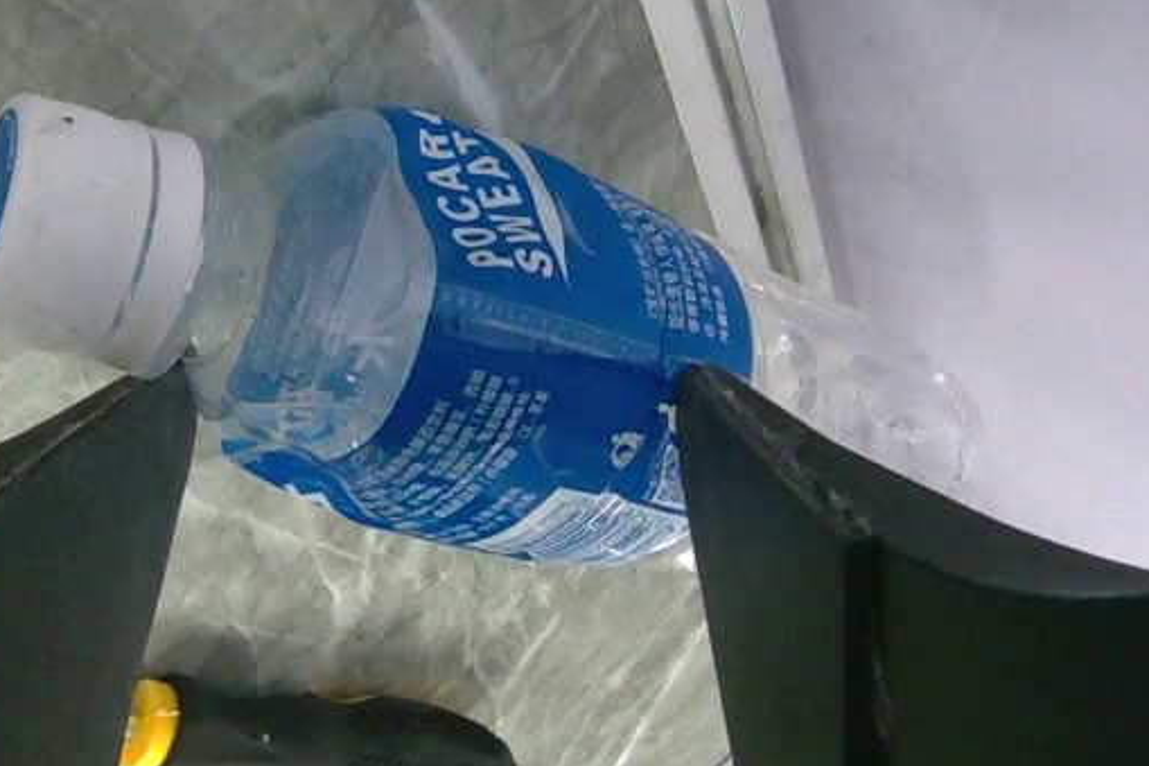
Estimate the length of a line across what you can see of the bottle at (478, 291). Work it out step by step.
True size ≈ 5.8 cm
Edges: (397, 530), (528, 147)
Size in the image = √((528 - 397)² + (530 - 147)²) = 405 px
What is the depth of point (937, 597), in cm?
6.5
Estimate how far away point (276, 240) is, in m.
0.128
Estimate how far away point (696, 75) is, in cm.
20.7
